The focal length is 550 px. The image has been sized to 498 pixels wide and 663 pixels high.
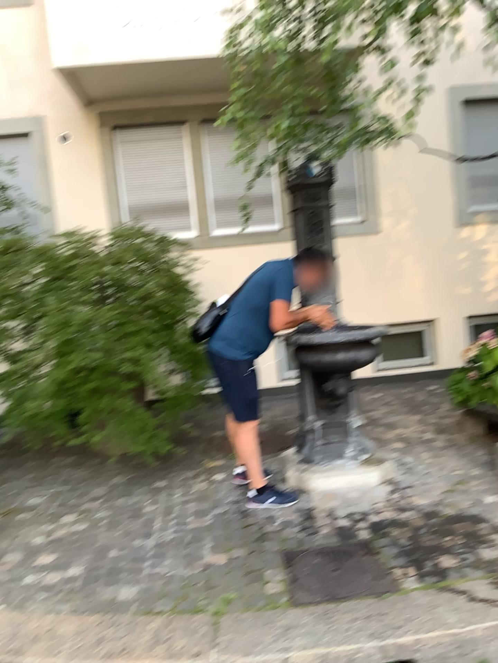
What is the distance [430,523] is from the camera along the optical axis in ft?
9.78

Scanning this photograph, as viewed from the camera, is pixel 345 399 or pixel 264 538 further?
pixel 345 399

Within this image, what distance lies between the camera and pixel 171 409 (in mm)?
4258

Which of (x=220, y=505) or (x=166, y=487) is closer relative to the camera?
(x=220, y=505)

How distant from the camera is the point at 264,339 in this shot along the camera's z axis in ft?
10.8

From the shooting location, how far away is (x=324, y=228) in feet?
12.0

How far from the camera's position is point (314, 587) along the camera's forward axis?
98.3 inches

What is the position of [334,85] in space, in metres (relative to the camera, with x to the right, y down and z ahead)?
(0.45, -1.30, 2.94)

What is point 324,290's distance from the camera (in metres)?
3.60

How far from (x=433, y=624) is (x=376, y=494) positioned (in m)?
1.17

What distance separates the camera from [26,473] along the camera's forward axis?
4344 millimetres

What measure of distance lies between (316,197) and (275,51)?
952 mm

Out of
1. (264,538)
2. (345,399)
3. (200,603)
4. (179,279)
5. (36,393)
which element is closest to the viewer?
(200,603)

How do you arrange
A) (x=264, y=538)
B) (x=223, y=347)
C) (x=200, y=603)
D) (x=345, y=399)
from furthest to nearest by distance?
(x=345, y=399) → (x=223, y=347) → (x=264, y=538) → (x=200, y=603)

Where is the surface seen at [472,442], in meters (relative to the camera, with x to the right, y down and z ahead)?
(1.64, 0.84, 4.09)

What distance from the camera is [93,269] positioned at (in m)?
3.98

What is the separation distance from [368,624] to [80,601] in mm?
1308

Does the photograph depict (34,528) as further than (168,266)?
No

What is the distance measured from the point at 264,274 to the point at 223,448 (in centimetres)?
189

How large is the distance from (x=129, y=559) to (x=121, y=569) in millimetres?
99

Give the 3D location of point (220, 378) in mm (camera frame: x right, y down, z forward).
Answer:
(-177, 292, 3326)

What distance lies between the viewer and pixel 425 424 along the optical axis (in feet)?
14.9

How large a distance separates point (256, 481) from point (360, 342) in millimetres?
1066
